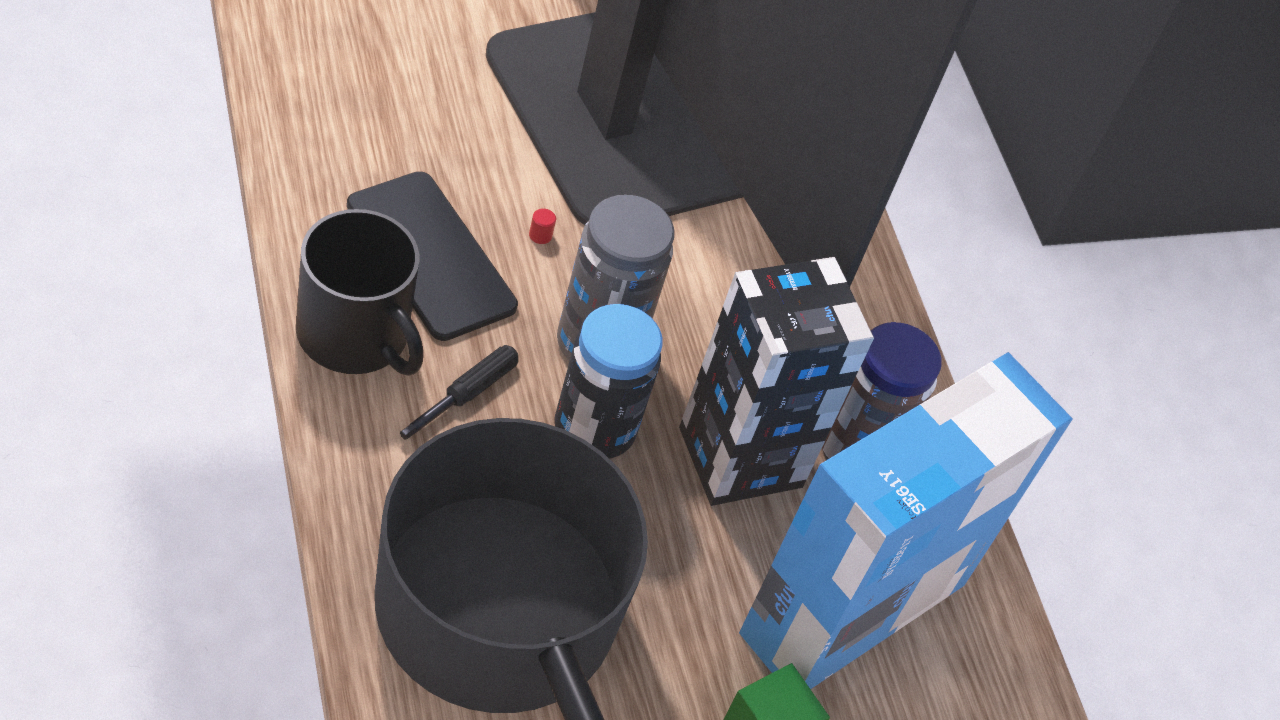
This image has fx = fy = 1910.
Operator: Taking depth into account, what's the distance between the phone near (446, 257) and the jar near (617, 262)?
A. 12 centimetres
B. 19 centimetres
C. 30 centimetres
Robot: B
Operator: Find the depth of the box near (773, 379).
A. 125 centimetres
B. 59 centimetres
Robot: A
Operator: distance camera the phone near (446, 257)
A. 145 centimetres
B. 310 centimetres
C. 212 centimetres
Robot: A
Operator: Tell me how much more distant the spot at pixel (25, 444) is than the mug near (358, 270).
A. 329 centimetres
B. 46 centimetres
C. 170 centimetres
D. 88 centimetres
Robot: D
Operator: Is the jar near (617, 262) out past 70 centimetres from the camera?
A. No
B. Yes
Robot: B
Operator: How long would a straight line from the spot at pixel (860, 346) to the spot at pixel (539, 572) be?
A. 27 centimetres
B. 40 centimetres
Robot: A
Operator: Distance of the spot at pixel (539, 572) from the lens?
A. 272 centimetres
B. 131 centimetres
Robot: B
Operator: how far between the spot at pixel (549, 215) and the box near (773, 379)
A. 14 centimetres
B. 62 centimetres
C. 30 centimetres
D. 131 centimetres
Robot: C
